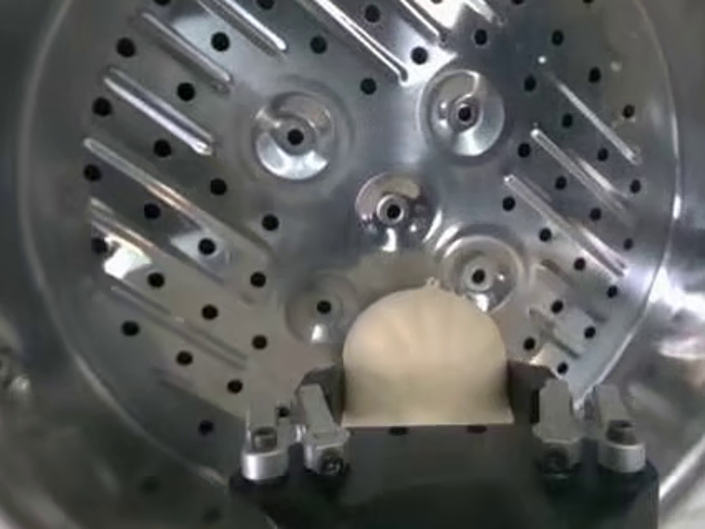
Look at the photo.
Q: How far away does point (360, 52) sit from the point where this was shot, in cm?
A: Approx. 22.0 cm.
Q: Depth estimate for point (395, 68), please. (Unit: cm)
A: Approx. 22.4 cm.
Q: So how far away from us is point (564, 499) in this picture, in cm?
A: Approx. 13.3 cm.
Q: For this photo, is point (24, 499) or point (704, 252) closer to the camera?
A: Point (24, 499).
